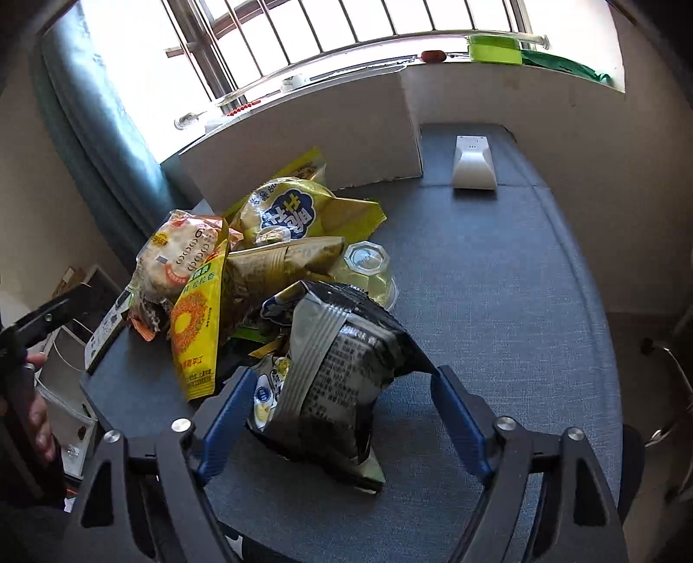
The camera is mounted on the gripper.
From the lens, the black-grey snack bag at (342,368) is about 0.087 meters away.
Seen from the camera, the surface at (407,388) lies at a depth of 0.130 meters.
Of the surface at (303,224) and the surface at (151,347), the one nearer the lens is the surface at (303,224).
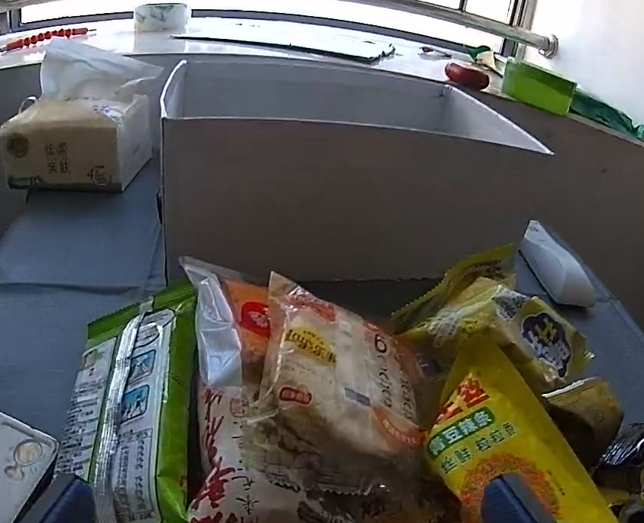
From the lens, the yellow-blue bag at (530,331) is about 0.233 meters away.
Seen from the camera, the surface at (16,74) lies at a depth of 0.427 meters.
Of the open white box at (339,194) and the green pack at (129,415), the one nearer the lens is the green pack.
